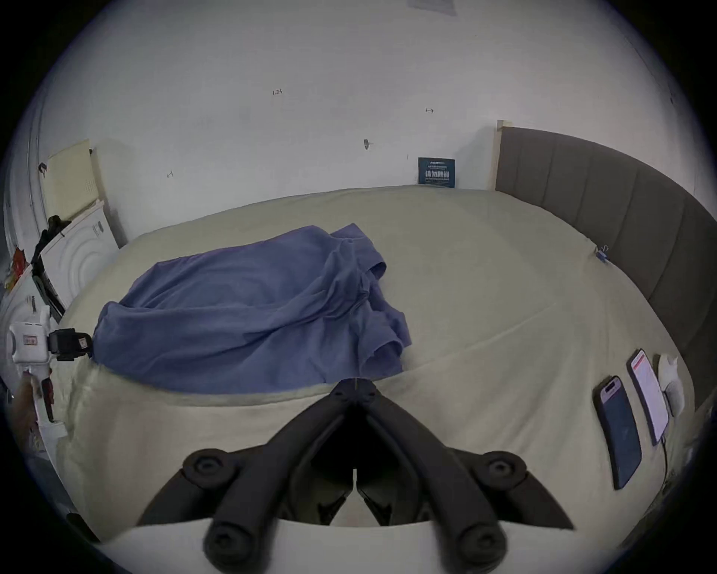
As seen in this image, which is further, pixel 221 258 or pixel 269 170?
pixel 269 170

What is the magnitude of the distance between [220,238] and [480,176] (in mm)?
1096

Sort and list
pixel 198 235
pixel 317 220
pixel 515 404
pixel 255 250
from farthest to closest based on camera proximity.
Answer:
pixel 198 235, pixel 317 220, pixel 255 250, pixel 515 404

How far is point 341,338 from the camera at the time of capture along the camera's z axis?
0.676 feet

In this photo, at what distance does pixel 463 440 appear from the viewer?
0.437ft

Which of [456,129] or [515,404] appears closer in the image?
[515,404]

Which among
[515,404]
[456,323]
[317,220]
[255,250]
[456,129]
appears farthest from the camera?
[456,129]

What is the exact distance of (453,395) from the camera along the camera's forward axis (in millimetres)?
166

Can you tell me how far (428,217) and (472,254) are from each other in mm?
183

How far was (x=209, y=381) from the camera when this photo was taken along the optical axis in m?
0.18

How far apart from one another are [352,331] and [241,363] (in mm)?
124

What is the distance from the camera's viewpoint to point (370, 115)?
0.66 meters

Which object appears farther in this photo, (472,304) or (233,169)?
(233,169)

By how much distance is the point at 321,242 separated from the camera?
0.31 metres

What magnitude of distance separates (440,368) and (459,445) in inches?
3.04

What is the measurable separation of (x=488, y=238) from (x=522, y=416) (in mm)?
350

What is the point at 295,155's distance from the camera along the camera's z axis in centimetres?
74.2

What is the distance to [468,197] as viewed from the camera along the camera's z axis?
63.0 centimetres

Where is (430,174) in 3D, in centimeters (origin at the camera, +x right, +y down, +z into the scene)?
(32.0, -50.0, 82.2)

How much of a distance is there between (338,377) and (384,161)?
0.87m

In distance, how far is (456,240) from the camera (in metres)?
0.38

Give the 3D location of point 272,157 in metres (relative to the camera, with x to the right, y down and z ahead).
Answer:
(-0.357, -0.543, 0.732)

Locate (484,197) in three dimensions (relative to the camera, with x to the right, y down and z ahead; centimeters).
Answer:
(44.7, -31.7, 62.3)
